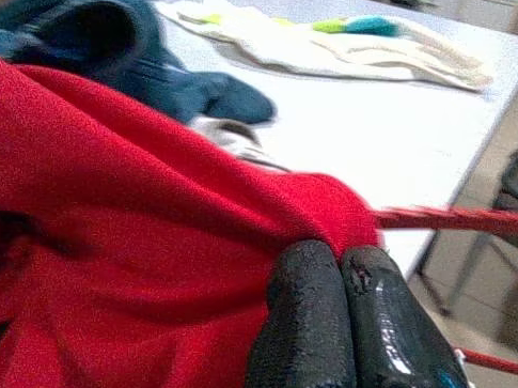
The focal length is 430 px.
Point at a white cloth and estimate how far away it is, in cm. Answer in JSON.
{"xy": [416, 56], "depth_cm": 63.6}
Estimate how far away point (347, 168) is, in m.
0.42
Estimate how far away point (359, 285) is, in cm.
7.5
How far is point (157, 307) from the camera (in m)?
0.12
